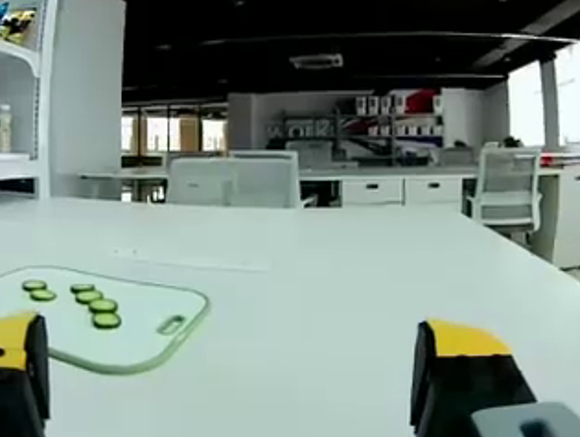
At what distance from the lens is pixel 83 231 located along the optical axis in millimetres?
769

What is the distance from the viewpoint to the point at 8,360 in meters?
0.073

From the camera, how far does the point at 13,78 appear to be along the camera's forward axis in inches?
41.99

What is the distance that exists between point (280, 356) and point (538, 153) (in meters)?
2.546

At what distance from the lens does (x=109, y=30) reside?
10.168ft

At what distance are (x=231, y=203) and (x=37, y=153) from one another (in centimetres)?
71.1

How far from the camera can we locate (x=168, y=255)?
0.632m

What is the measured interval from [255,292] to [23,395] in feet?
1.408

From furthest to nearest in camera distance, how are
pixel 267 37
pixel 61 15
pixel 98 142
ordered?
pixel 267 37
pixel 98 142
pixel 61 15

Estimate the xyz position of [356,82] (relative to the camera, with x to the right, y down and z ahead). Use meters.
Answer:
(1.051, -2.028, 5.603)

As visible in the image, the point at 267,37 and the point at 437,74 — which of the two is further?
the point at 437,74

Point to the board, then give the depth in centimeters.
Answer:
(81, 318), 35.5 centimeters

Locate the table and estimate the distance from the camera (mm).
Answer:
[358,321], 402 mm

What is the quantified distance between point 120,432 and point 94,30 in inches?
140.13

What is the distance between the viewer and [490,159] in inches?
90.59

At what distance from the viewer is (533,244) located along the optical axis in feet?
9.028

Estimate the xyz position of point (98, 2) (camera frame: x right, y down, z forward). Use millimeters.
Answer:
(-1743, -1936, 2837)

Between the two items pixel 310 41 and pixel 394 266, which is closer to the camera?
pixel 394 266

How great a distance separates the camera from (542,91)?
16.830 feet
